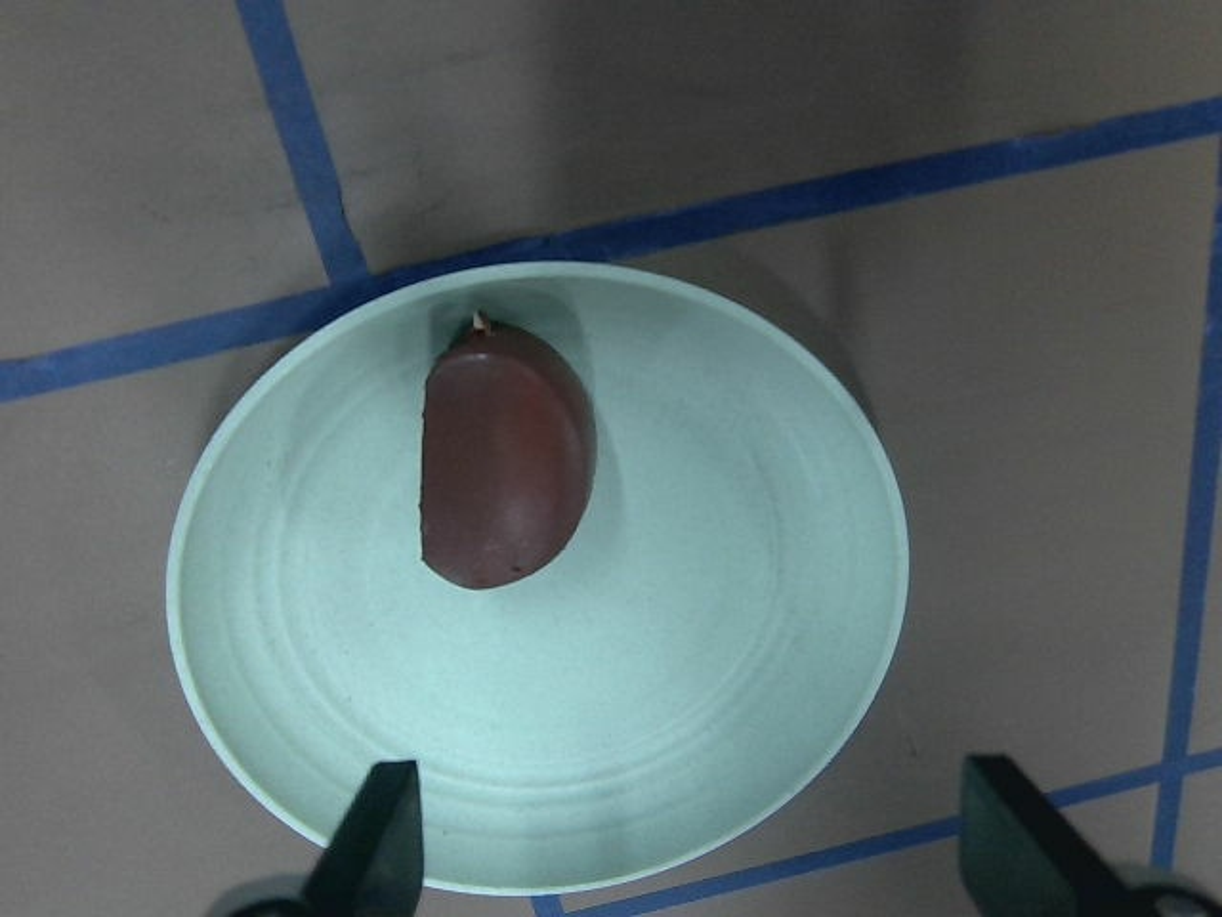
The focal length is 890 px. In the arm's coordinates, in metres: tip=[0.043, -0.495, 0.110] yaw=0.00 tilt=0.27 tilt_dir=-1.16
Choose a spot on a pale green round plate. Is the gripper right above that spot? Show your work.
Pale green round plate: at (613, 711)
Going straight down, the gripper lands at: (620, 531)
Offset right in the image ≈ -0.003 m
Offset up in the image ≈ -0.065 m
Image right, in the arm's axes = (cos(yaw), sin(yaw)) = (cos(0.00), sin(0.00)) = (1.000, 0.000)
Image up, in the arm's axes = (-sin(yaw), cos(yaw)) = (0.000, 1.000)
Move = offset right * image right + offset up * image up = -0.003 * (1.000, 0.000) + (-0.065) * (0.000, 1.000) = (-0.003, -0.065) m
Target = tip + move = (0.043, -0.495) + (-0.003, -0.065) = (0.040, -0.560) m
Length of the move = sqrt((-0.003)^2 + (-0.065)^2) = 0.065 m
Lined up (within 0.02 m)? 0.065 >= 0.02, so no
